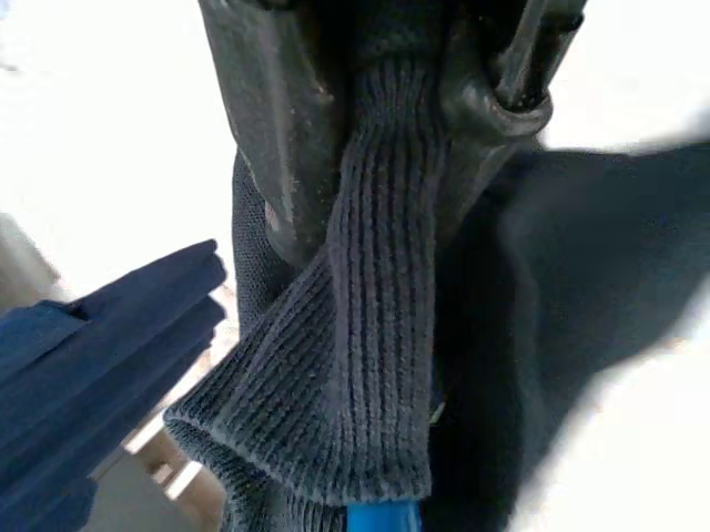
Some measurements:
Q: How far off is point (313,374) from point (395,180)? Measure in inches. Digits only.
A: 1.1
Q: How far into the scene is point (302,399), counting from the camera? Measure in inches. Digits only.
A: 2.4
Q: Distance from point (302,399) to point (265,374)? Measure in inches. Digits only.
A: 0.3
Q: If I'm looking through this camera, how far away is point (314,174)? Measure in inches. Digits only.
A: 2.5
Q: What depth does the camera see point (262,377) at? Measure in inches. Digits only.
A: 2.5
